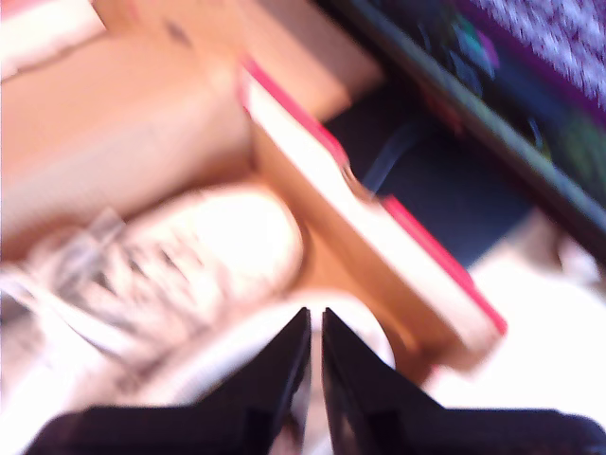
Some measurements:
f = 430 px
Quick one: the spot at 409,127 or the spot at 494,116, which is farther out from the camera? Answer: spot at 409,127
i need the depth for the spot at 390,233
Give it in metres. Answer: 0.227
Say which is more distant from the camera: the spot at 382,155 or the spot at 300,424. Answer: spot at 382,155
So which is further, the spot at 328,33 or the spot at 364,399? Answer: spot at 328,33
